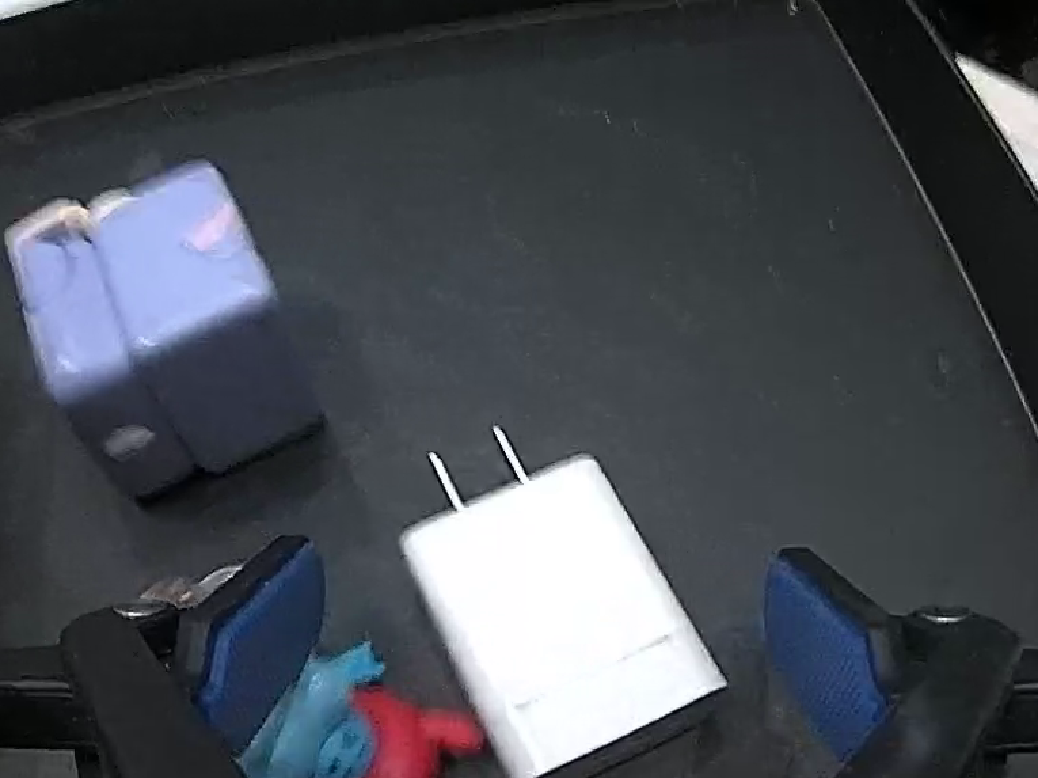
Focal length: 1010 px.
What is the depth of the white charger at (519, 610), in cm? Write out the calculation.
Actual size ≈ 3.4 cm
Endpoints: (446, 647), (646, 547)
Size in the image = √((646 − 446)² + (647 − 547)²) = 224 px
Depth = focal length × actual size ÷ size in the image = 1010 × 3.4 ÷ 224 = 15.3 cm
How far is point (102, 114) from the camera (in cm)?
25.0
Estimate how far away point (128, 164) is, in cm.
23.9
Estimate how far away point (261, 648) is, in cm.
10.4
